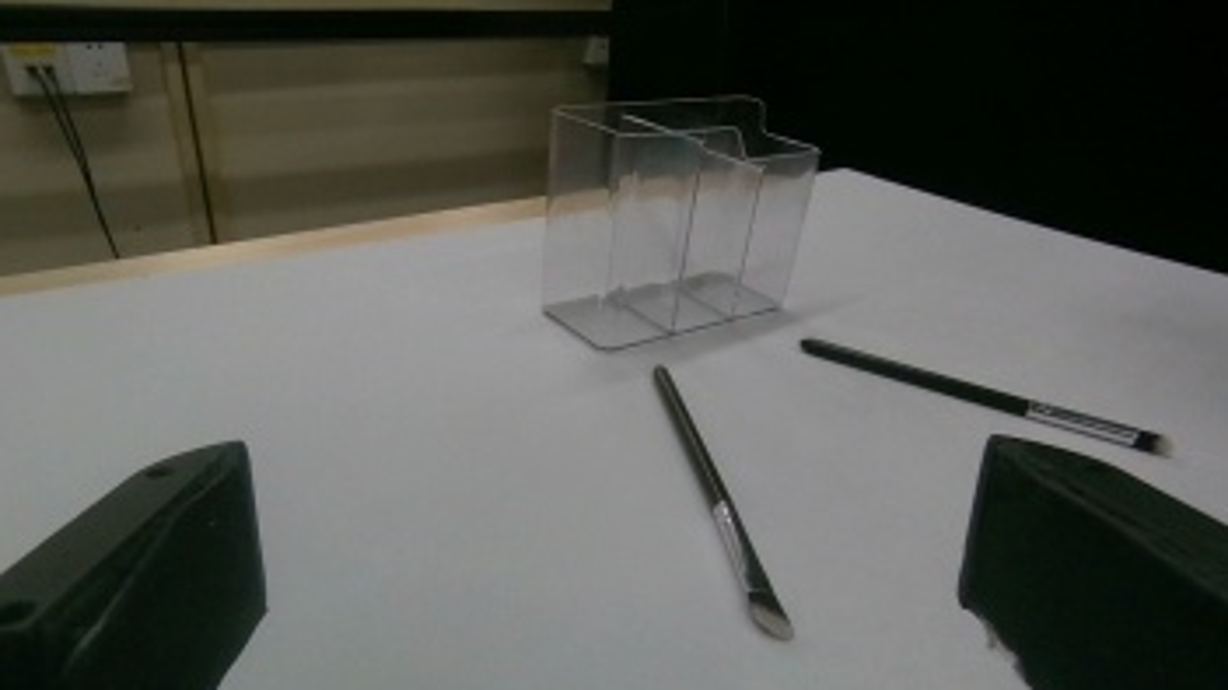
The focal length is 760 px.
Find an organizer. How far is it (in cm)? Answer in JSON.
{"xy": [676, 204], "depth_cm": 33.8}
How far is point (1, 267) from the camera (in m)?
1.255
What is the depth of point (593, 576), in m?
0.235
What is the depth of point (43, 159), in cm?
122.0
